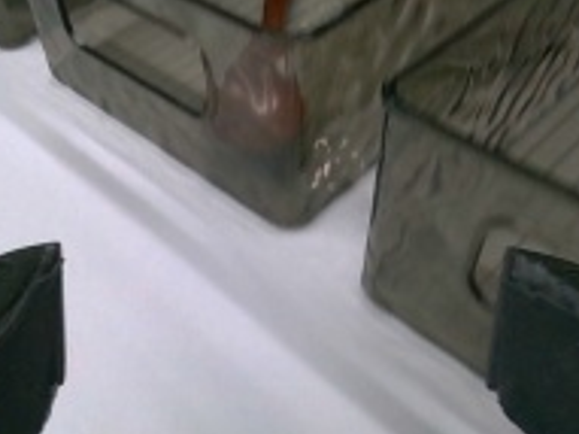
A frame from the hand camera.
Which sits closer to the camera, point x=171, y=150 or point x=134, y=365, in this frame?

point x=134, y=365

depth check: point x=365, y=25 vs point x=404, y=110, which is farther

point x=365, y=25

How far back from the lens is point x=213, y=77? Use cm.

21

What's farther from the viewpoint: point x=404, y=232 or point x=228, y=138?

point x=228, y=138

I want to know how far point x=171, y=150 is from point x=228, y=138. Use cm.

4

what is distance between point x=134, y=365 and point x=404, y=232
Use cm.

9

